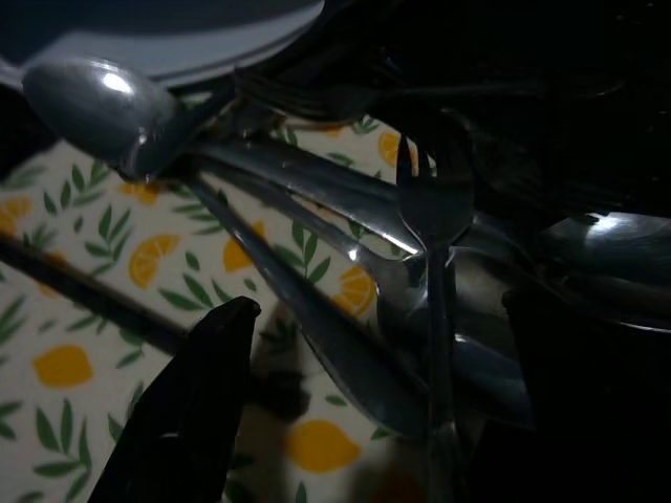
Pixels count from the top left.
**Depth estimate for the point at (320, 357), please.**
4.7 in.

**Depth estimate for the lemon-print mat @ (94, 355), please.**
5.0 in.

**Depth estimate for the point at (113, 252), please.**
5.8 in.

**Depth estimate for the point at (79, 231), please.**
6.0 in.

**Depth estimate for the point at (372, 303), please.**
5.1 in.

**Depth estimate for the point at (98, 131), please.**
6.4 in.

